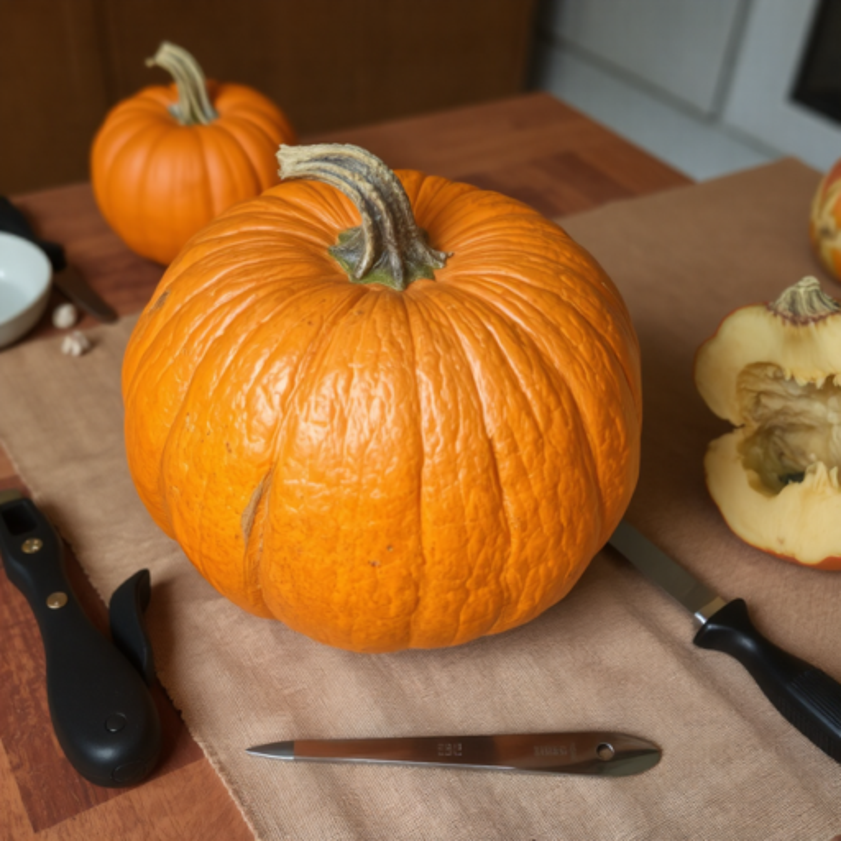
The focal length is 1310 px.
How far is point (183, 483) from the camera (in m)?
0.604
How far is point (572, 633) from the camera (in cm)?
68.3
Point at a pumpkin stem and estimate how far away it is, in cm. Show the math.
Location: (378, 214)
Endpoints: (314, 147), (431, 280)
Span in the image = sqrt((431 - 314)^2 + (280 - 147)^2) = 177 px
Actual span ≈ 8.1 cm
Depth = focal length * actual span / span in the image = 1310 * 8.1 / 177 = 59.9 cm
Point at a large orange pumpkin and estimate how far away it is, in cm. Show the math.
Location: (385, 408)
Endpoints: (133, 334), (636, 477)
Span in the image = sqrt((636 - 133)^2 + (477 - 334)^2) = 523 px
Actual span ≈ 23.7 cm
Depth = focal length * actual span / span in the image = 1310 * 23.7 / 523 = 59.4 cm
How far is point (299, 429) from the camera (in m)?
0.569
